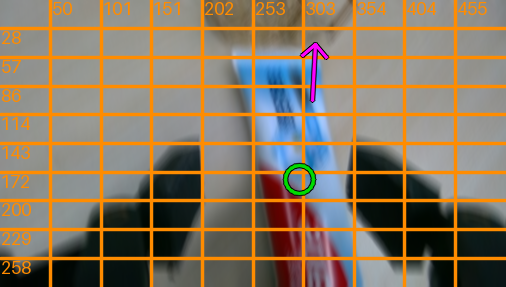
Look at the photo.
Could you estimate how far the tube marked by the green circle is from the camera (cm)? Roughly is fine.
12 centimetres
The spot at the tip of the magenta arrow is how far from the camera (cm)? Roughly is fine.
19 centimetres
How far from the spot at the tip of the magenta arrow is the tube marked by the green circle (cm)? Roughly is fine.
11 centimetres
